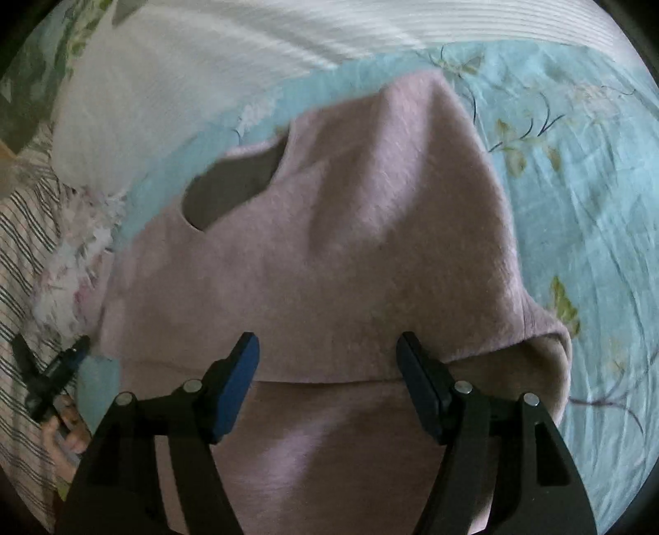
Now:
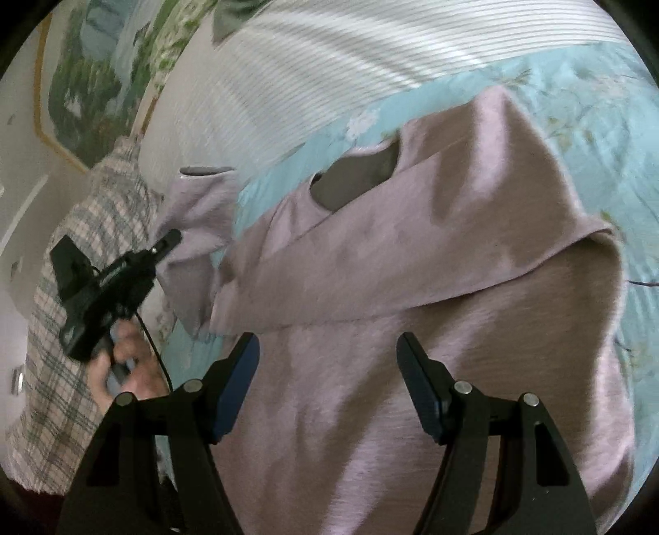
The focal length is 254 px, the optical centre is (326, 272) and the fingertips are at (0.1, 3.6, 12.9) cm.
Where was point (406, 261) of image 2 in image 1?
[274, 309]
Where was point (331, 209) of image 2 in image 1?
[200, 227]
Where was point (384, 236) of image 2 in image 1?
[250, 271]
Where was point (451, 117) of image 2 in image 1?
[354, 109]
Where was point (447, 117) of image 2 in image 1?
[350, 110]
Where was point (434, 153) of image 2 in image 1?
[321, 160]
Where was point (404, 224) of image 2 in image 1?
[273, 256]
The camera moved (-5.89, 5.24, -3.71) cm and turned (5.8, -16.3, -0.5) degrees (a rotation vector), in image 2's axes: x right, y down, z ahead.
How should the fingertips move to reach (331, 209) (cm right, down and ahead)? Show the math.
Same point in image 1: (200, 227)
Lens distortion: too large to triangulate
Depth ≈ 28.7 cm
Right of the camera = (x - centre x) * depth / focal length = (331 - 326) * 28.7 / 254 = 0.6 cm
Down from the camera = (y - centre y) * depth / focal length = (209 - 272) * 28.7 / 254 = -7.1 cm
From the fingertips = (right, down, depth) - fingertips = (0.6, -7.1, 28.7) - (0.1, 3.6, 12.9) = (0.5, -10.7, 15.8) cm
Would closing now pinch that exact spot? no
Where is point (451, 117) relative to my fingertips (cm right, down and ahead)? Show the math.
Same point in image 1: (354, 109)
Lens distortion: too large to triangulate
Depth ≈ 21.7 cm
Right of the camera ≈ 13.8 cm
Down from the camera ≈ -17.1 cm
From the fingertips = (right, down, depth) - fingertips = (13.8, -17.1, 21.7) - (0.1, 3.6, 12.9) = (13.7, -20.7, 8.8) cm
Would closing now pinch that exact spot? no
